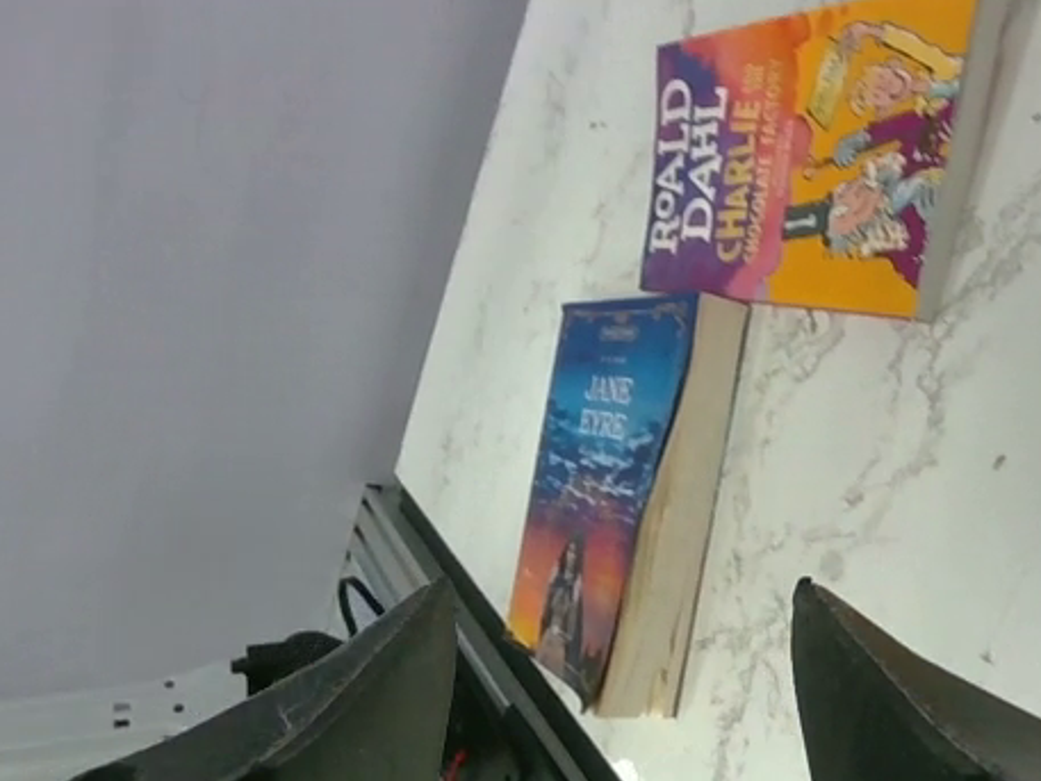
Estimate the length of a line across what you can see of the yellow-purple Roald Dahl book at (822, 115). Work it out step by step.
True size ≈ 12.7 cm
Edge pixels: (803, 304), (834, 5)
Size in pixels = √((834 - 803)² + (304 - 5)²) = 301 px
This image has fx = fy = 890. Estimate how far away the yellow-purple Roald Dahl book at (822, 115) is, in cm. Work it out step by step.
Distance = focal length · true size / size in pixels = 890 · 12.7 / 301 = 37.6 cm
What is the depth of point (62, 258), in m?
0.67
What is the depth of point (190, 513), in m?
0.79
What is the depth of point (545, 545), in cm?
52.5
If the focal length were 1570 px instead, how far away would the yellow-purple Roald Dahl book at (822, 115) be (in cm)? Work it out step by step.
Distance = focal length · true size / size in pixels = 1570 · 12.7 / 301 = 66.2 cm
